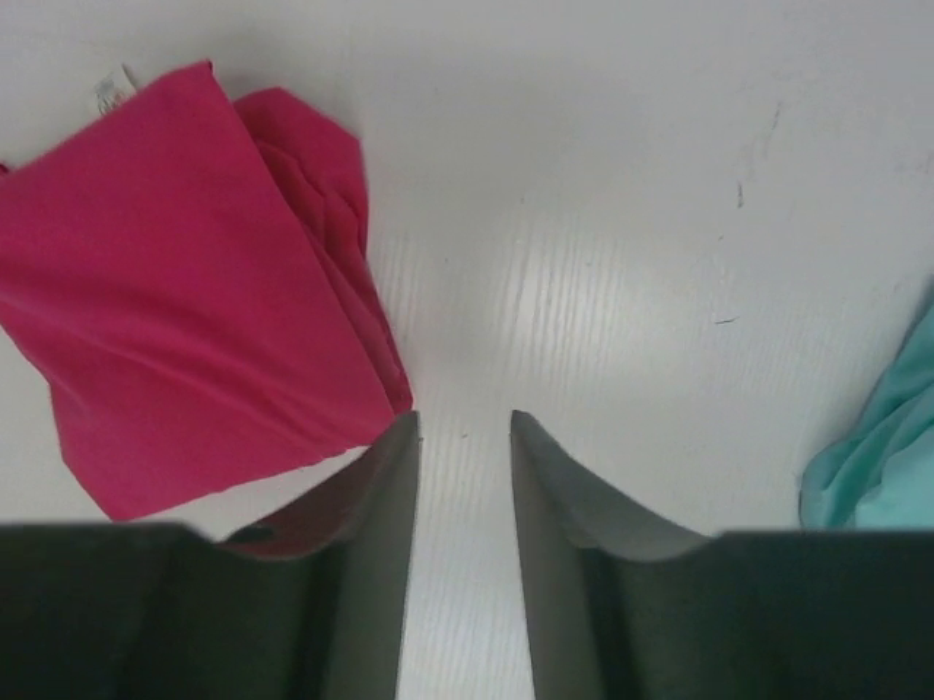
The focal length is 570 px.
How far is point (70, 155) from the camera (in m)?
0.24
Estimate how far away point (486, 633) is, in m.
0.36
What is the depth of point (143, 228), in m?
0.24
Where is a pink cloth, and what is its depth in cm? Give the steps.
Position in the image: (190, 298)
Edges: (137, 97), (255, 478)
Size in the image = sqrt((255 - 137)**2 + (478 - 97)**2) = 399 px
Actual size ~ 18.0 cm
Distance from the camera = focal length * actual size / size in the image = 570 * 18.0 / 399 = 25.7 cm
